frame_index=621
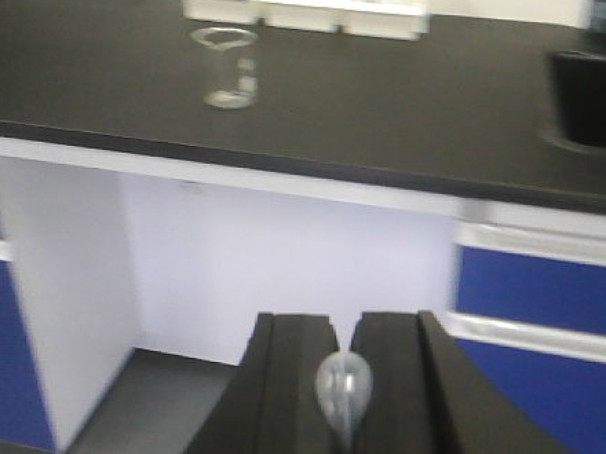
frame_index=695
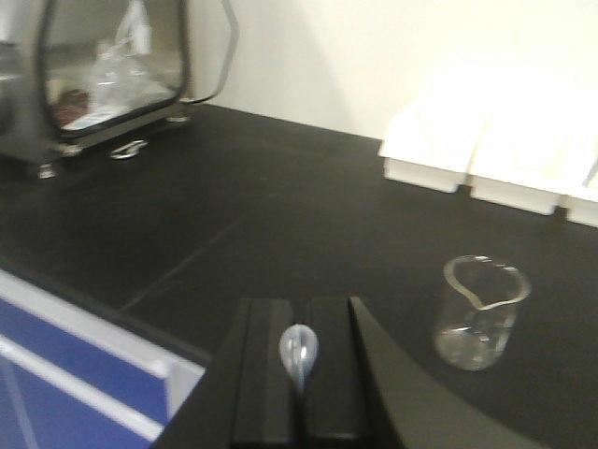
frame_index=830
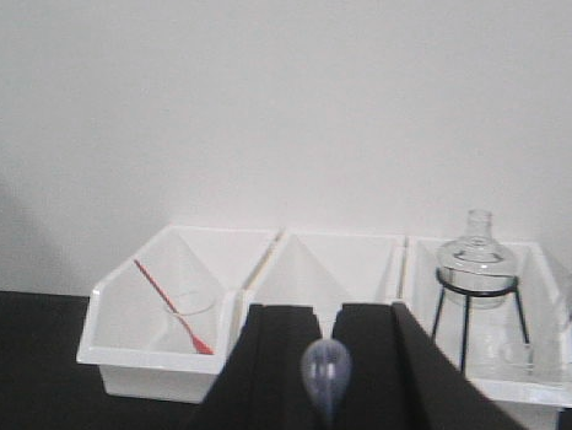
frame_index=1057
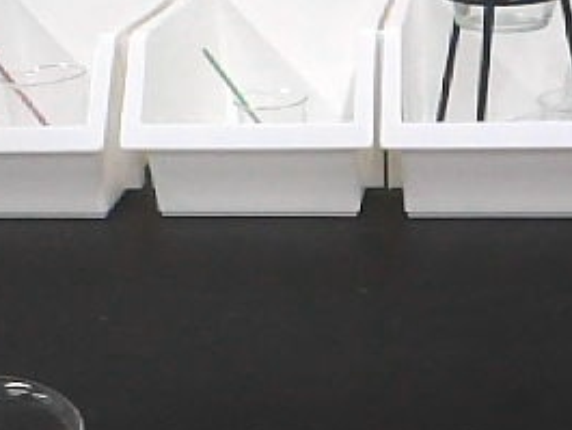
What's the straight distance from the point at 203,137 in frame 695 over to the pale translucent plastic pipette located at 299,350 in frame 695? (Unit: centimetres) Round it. 97 cm
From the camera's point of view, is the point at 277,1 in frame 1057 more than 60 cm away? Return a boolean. true
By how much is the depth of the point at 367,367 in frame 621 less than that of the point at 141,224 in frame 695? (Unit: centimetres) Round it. 59 cm
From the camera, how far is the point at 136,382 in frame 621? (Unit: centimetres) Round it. 148 cm
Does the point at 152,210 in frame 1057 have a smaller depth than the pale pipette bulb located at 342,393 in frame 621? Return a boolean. false
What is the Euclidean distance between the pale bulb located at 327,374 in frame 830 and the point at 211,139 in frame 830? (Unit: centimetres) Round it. 68 cm
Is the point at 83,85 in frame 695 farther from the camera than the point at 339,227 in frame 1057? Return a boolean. true
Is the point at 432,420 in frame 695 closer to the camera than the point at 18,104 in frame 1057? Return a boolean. true
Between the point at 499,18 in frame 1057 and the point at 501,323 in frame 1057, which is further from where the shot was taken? the point at 499,18 in frame 1057
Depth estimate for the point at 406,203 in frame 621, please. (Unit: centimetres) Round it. 81 cm
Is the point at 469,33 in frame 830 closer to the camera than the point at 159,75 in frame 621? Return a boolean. true
